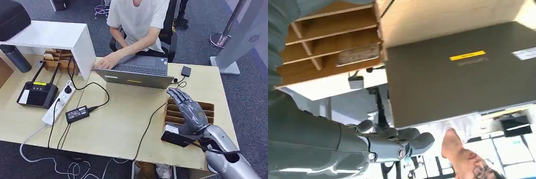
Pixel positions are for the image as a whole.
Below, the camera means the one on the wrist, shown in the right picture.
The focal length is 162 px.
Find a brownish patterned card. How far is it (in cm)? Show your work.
Location: (358, 55)
Endpoints: (337, 60), (379, 49)
Apparent size = sqrt((379 - 337)^2 + (60 - 49)^2) = 43 px
True size: about 5.7 cm
Depth = focal length * true size / apparent size = 162 * 5.7 / 43 = 21.5 cm
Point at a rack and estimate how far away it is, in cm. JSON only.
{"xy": [330, 34], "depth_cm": 20.9}
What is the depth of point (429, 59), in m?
0.36
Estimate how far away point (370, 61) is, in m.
0.25
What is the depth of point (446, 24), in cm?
38.4
